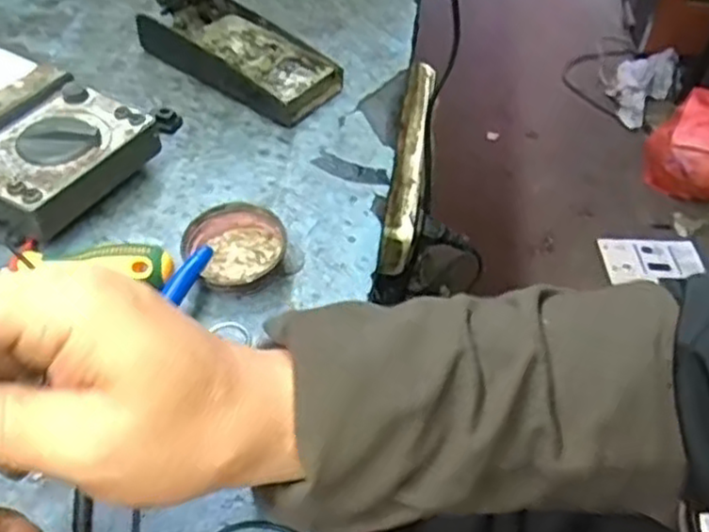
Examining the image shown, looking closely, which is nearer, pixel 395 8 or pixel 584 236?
pixel 395 8

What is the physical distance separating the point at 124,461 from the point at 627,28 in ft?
7.921

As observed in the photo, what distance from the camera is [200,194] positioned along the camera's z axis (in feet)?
1.673

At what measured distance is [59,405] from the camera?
9.46 inches

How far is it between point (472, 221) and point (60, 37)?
120.3cm

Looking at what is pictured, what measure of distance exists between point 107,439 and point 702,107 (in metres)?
1.750

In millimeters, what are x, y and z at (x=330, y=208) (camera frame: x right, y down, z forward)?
(-16, -40, 508)

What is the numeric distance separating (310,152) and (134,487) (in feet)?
1.107

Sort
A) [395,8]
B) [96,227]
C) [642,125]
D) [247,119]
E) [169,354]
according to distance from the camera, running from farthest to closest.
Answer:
[642,125] > [395,8] > [247,119] > [96,227] > [169,354]

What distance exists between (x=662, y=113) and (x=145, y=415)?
78.03 inches

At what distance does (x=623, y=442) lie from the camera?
32.2 centimetres

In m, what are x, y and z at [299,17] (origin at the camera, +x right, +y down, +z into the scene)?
(-0.049, -0.226, 0.667)

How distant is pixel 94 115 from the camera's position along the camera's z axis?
491 millimetres

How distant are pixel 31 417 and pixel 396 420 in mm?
129

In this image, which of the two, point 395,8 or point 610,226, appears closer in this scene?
point 395,8

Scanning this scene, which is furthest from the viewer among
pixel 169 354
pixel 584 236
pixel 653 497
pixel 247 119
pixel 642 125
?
pixel 642 125

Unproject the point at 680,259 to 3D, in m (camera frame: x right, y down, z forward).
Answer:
(0.722, -0.015, 1.620)

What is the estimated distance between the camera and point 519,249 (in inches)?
67.06

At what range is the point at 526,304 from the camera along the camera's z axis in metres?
0.348

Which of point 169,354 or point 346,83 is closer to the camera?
point 169,354

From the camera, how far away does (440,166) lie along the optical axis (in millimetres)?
1658

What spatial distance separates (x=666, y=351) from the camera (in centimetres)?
32.5

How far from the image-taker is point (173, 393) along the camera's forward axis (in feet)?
0.817
